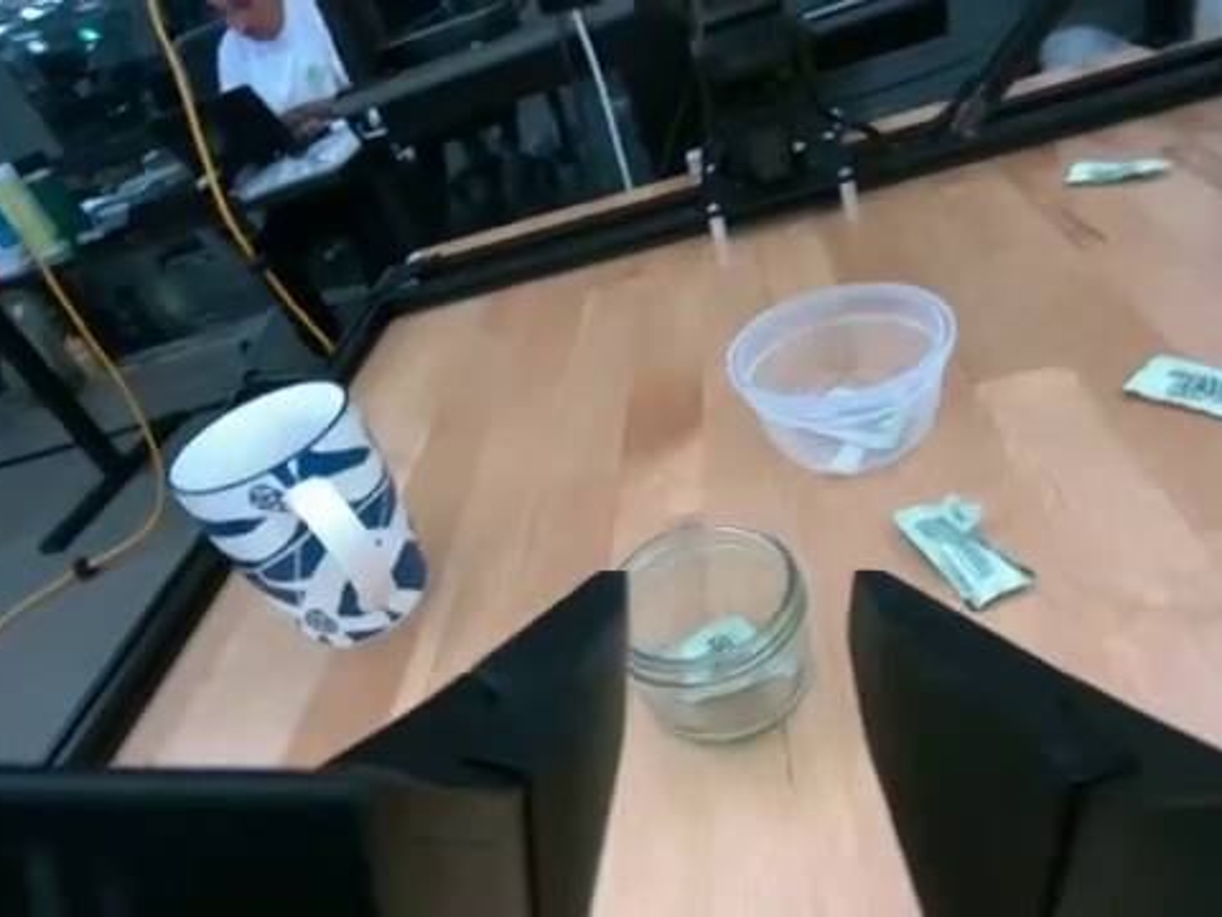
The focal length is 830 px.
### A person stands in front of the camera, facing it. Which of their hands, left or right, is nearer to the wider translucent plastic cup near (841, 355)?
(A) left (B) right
(A) left

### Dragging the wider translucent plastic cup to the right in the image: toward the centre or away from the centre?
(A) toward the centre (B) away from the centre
(B) away from the centre

